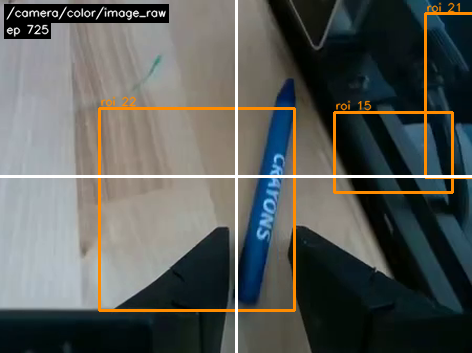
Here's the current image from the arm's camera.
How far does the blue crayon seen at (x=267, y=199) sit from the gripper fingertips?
1.6cm
